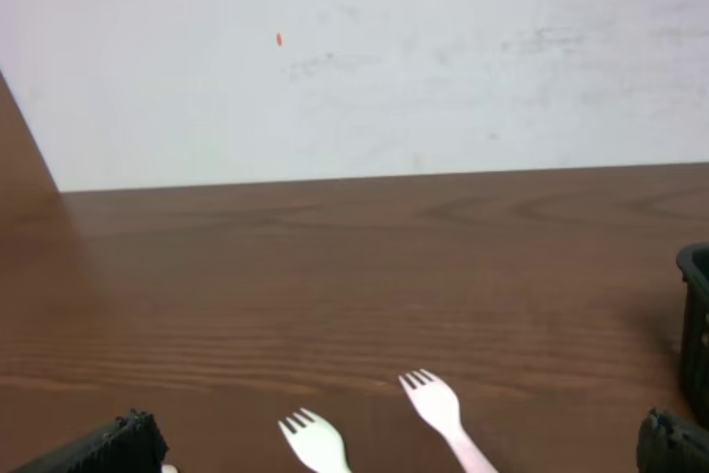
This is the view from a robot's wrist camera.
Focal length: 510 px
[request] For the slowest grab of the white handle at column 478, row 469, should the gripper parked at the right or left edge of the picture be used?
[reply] Left.
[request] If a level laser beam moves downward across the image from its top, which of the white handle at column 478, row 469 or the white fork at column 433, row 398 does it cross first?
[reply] The white fork.
